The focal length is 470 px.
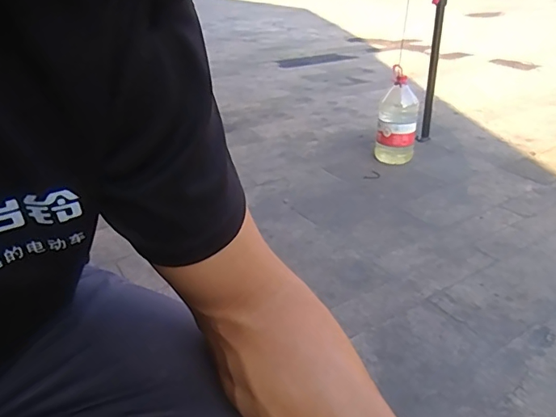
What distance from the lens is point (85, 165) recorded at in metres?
0.226

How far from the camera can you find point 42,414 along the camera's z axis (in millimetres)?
414

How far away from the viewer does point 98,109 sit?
215 millimetres

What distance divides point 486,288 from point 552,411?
13.66 inches

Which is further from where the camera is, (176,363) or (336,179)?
(336,179)

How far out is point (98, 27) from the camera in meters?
0.201

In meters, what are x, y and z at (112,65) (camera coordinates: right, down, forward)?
(-0.073, -0.064, 0.210)

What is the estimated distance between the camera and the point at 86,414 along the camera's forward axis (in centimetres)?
39.5

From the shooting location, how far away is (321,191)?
1.633 m

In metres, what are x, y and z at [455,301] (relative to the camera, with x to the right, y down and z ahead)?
(0.420, 0.221, 1.119)

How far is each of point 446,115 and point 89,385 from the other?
2125mm

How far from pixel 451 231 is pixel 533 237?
8.77 inches

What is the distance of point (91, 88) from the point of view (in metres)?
0.209

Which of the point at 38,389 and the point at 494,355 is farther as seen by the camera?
the point at 494,355

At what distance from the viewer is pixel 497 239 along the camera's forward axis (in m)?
1.337

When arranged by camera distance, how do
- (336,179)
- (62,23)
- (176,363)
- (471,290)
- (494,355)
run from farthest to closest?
1. (336,179)
2. (471,290)
3. (494,355)
4. (176,363)
5. (62,23)

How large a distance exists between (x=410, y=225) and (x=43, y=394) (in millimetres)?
1165

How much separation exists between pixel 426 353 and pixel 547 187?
3.061 feet

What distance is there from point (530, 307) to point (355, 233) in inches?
18.46

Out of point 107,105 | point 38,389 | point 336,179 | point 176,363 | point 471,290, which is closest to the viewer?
point 107,105

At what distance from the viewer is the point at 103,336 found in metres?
0.418

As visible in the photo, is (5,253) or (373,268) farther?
(373,268)

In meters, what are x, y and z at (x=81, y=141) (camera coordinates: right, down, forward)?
(-0.091, -0.031, 0.219)
